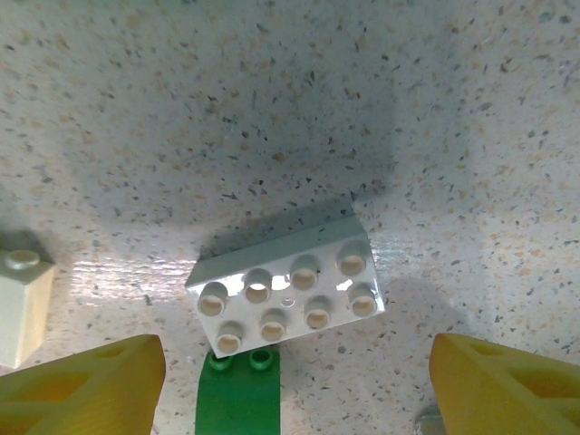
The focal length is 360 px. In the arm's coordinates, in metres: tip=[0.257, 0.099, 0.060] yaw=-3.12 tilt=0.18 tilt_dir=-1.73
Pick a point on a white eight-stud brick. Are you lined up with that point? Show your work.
White eight-stud brick: at (288, 292)
Going straight down, the gripper lands at: (293, 298)
Error right in the image: about -0.002 m
Error up in the image: about 0.002 m
Image right, in the arm's axes = (cos(yaw), sin(yaw)) = (cos(-3.12), sin(-3.12)) = (-1.000, -0.022)
Image up, in the arm's axes = (-sin(yaw), cos(yaw)) = (0.022, -1.000)
Move = error right * image right + error up * image up = -0.002 * (-1.000, -0.022) + 0.002 * (0.022, -1.000) = (0.002, -0.002) m
Target = tip + move = (0.257, 0.099) + (0.002, -0.002) = (0.259, 0.097) m
Length of the move = sqrt(0.002^2 + (-0.002)^2) = 0.003 m
Lined up (within 0.02 m)? 0.003 < 0.02, so yes
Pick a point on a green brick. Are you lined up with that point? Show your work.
Green brick: at (237, 399)
Going straight down, the gripper lands at: (293, 298)
Error right in the image: about -0.021 m
Error up in the image: about -0.043 m
Image right, in the arm's axes = (cos(yaw), sin(yaw)) = (cos(-3.12), sin(-3.12)) = (-1.000, -0.022)
Image up, in the arm's axes = (-sin(yaw), cos(yaw)) = (0.022, -1.000)
Move = error right * image right + error up * image up = -0.021 * (-1.000, -0.022) + (-0.043) * (0.022, -1.000) = (0.020, 0.043) m
Target = tip + move = (0.257, 0.099) + (0.020, 0.043) = (0.277, 0.142) m
Length of the move = sqrt(0.020^2 + 0.043^2) = 0.047 m
Lined up (within 0.02 m)? 0.047 >= 0.02, so no
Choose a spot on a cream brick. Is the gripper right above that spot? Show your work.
Cream brick: at (20, 304)
Going straight down, the gripper lands at: (293, 298)
Error right in the image: about -0.097 m
Error up in the image: about -0.003 m
Image right, in the arm's axes = (cos(yaw), sin(yaw)) = (cos(-3.12), sin(-3.12)) = (-1.000, -0.022)
Image up, in the arm's axes = (-sin(yaw), cos(yaw)) = (0.022, -1.000)
Move = error right * image right + error up * image up = -0.097 * (-1.000, -0.022) + (-0.003) * (0.022, -1.000) = (0.097, 0.005) m
Target = tip + move = (0.257, 0.099) + (0.097, 0.005) = (0.354, 0.104) m
Length of the move = sqrt(0.097^2 + 0.005^2) = 0.097 m
Lined up (within 0.02 m)? 0.097 >= 0.02, so no
